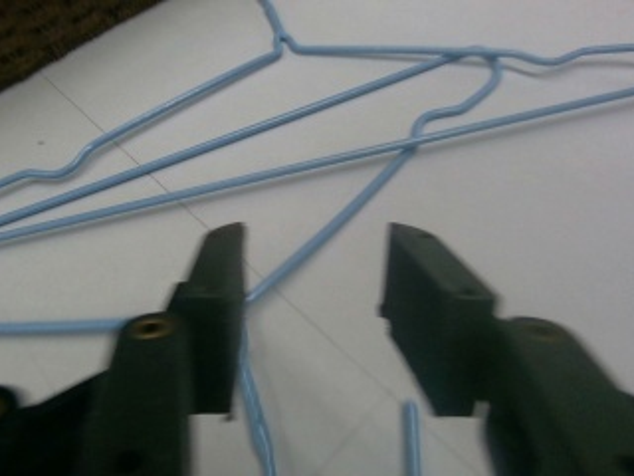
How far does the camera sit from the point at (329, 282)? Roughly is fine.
19 centimetres
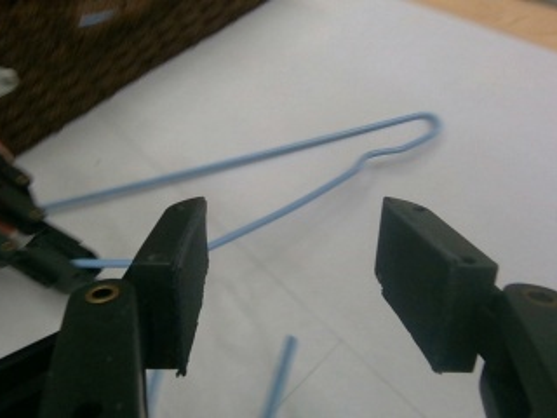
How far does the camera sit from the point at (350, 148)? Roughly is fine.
28 centimetres
